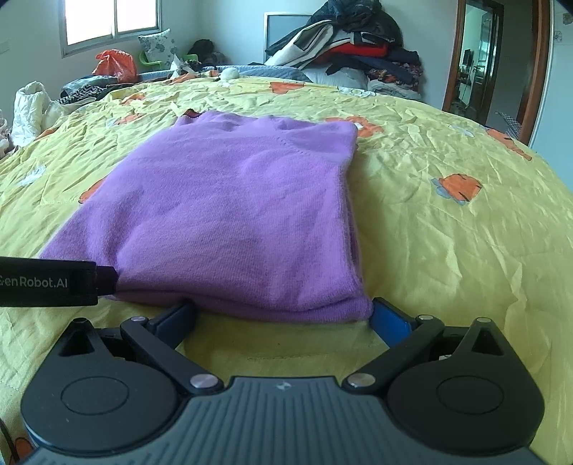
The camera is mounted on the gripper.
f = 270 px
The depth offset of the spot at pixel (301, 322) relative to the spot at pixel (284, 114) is -28.1 centimeters.
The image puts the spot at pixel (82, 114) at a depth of 48.6 centimeters.
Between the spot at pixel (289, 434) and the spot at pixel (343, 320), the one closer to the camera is the spot at pixel (289, 434).
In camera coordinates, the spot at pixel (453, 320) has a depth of 13.3 centimeters.
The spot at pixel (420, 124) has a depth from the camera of 42.2 centimeters.
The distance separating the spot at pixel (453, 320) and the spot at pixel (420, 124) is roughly 42.2 centimeters.
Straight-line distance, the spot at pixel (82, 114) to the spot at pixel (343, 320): 74.5 centimeters.
